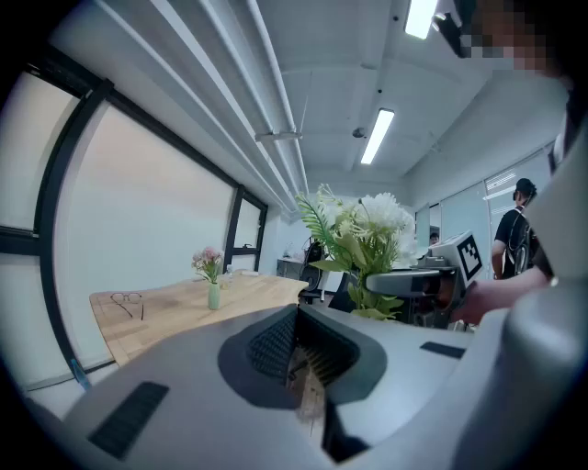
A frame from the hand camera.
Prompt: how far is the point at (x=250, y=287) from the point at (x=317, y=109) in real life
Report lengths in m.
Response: 2.670 metres

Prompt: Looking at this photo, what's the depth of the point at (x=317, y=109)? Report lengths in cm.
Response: 178.2 centimetres

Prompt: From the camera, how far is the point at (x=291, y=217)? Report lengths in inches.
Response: 135.6 inches

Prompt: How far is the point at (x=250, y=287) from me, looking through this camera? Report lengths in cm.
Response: 97.0 centimetres

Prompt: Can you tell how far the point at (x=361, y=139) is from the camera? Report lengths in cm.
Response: 219.7 centimetres

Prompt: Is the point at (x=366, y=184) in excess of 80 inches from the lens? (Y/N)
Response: Y

